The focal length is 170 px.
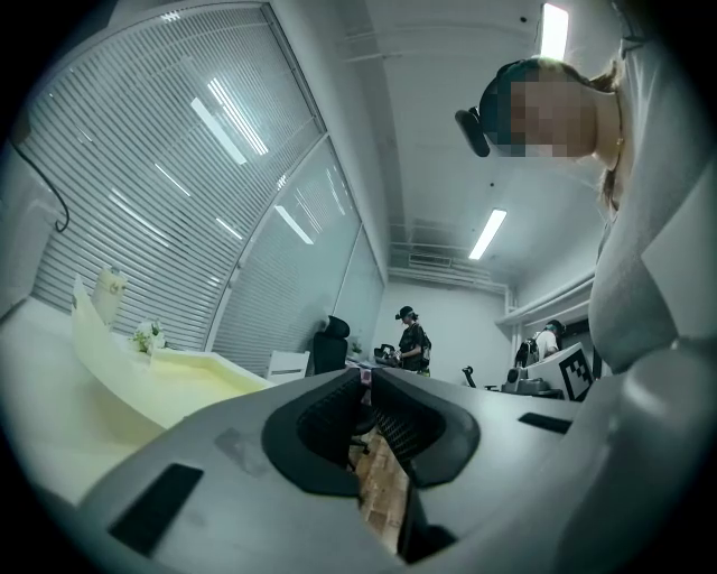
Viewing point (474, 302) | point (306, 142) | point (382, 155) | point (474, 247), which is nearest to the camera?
point (306, 142)

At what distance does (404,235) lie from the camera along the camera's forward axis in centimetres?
344.3

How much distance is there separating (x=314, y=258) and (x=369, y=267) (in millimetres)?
1407

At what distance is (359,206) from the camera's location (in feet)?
5.831

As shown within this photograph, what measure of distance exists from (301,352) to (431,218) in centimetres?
289.5

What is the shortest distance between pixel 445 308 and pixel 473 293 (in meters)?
0.808

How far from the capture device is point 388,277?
157.59 inches

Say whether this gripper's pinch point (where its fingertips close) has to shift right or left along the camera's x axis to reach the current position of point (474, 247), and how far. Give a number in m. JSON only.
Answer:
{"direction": "right", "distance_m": 1.769}

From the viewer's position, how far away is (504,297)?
331.5 centimetres

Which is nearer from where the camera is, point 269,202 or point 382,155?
point 269,202

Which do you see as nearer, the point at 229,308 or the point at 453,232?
the point at 229,308

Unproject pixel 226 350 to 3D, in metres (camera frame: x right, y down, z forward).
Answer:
(-0.640, 0.301, 0.652)

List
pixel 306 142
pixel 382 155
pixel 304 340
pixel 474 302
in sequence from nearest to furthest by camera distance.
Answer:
pixel 306 142 < pixel 304 340 < pixel 382 155 < pixel 474 302

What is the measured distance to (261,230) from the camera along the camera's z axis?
75.9cm

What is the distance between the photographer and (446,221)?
2749mm

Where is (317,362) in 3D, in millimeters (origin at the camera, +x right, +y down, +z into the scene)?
(-342, 586, 1223)

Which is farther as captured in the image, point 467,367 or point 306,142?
point 467,367

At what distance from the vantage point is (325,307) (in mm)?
1503

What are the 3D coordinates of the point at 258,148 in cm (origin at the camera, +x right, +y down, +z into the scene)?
(-50.3, -67.3, 60.9)

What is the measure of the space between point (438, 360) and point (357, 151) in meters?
3.706

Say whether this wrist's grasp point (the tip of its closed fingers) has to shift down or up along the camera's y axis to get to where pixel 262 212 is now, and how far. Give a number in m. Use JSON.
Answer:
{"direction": "up", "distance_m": 0.432}

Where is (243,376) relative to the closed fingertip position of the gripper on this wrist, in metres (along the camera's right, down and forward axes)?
(-0.341, 0.198, 0.279)

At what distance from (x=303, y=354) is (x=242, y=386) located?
2.138 feet

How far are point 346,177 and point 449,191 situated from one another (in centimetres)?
169.6

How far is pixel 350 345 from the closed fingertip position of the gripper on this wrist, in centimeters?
222.9

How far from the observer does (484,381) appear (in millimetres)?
2754

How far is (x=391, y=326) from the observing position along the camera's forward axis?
3577 millimetres
